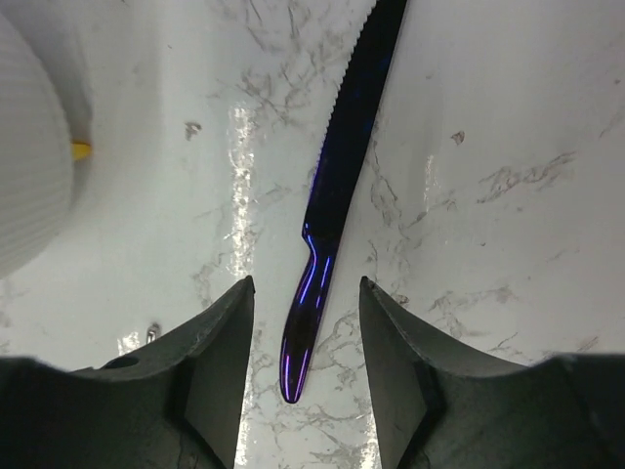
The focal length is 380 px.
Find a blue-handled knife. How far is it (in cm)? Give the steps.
Pixel: (353, 119)
Edges: (311, 191), (349, 201)
Apparent size = √((349 - 311)² + (201 - 191)²) = 39 px
Actual size ≈ 1.8 cm
Depth = focal length × actual size / apparent size = 380 × 1.8 / 39 = 17.5 cm
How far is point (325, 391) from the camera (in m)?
0.22
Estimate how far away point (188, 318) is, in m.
0.22
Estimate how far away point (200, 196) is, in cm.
18.9
